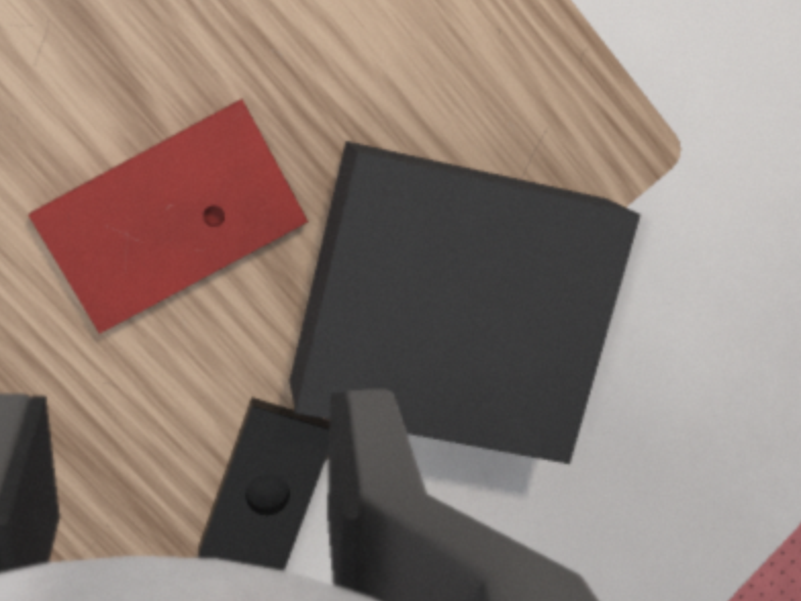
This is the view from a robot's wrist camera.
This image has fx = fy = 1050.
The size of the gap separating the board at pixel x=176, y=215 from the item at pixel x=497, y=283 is 0.009 m.
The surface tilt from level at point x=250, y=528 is 0 degrees.
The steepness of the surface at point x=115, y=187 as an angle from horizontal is 0 degrees.
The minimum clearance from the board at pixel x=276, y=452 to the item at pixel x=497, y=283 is 0.013 m.
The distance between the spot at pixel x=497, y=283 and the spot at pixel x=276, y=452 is 0.127 m.
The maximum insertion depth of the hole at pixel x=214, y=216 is 0.008 m.
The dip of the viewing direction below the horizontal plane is 72 degrees.
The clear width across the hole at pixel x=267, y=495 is 0.020 m.
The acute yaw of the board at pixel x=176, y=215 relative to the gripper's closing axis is 28 degrees.
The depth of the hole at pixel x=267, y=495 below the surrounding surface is 0.007 m.
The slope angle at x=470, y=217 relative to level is 0 degrees.
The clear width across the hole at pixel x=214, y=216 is 0.010 m.
